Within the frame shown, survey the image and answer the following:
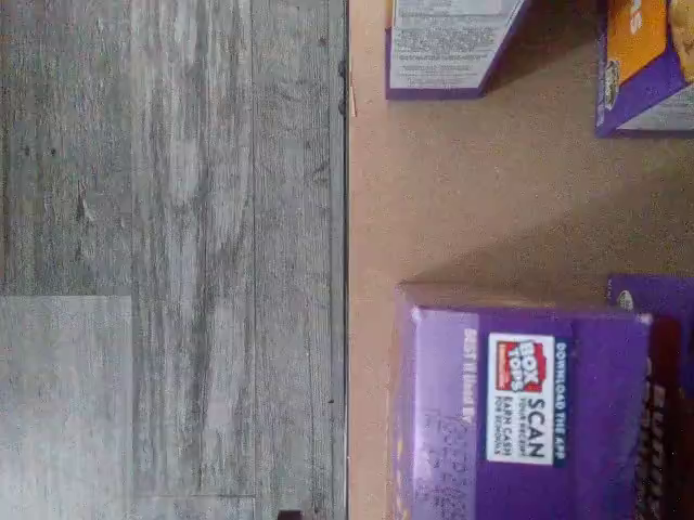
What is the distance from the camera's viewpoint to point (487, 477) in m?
0.127

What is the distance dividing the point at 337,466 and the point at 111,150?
0.240 metres

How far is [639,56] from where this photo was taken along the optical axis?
26.8 centimetres

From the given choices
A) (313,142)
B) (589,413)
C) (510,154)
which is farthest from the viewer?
(313,142)

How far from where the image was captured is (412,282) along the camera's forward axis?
0.330 m

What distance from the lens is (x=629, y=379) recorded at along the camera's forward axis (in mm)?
127

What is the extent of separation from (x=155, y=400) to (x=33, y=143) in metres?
0.176

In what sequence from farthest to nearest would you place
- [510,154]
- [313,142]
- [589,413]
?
[313,142] > [510,154] > [589,413]

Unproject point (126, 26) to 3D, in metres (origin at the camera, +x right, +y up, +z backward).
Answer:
(-0.141, 0.150, -0.404)

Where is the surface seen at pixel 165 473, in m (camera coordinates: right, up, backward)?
(-0.118, -0.125, -0.406)

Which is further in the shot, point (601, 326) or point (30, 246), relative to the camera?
point (30, 246)

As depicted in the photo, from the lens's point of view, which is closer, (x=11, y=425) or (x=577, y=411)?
(x=577, y=411)

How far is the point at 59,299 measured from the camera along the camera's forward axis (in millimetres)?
407

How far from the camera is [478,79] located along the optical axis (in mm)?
294

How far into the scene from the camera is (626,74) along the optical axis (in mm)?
282

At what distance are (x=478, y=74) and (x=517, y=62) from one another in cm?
5.3

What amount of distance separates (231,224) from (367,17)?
5.83 inches

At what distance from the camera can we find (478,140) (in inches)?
12.91

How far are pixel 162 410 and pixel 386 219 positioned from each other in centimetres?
19.1

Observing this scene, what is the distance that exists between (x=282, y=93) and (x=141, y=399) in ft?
0.680

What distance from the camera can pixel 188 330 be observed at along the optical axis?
0.405 m

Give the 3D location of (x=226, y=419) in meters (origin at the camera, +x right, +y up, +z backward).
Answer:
(-0.080, -0.091, -0.404)

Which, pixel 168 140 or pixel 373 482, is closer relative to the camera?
pixel 373 482
